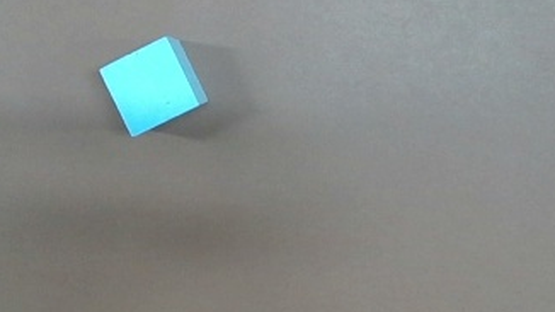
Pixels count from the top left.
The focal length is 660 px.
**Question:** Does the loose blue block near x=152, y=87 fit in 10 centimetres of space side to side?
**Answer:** Yes.

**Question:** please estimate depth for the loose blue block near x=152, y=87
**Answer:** 50.7 centimetres.

